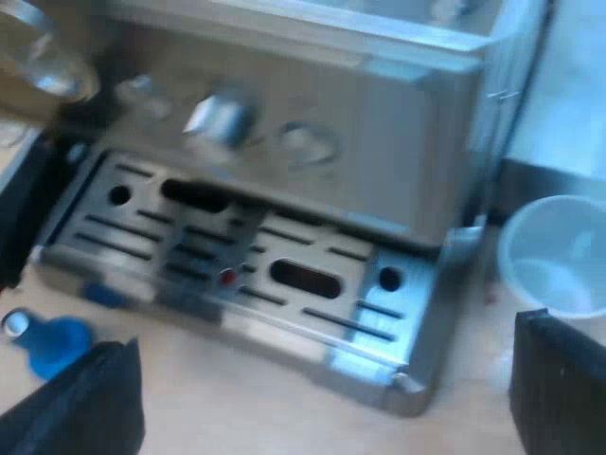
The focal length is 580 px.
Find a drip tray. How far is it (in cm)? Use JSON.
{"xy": [312, 284], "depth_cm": 40.8}
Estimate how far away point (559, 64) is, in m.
0.444
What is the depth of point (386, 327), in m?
0.387
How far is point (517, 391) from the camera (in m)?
0.103
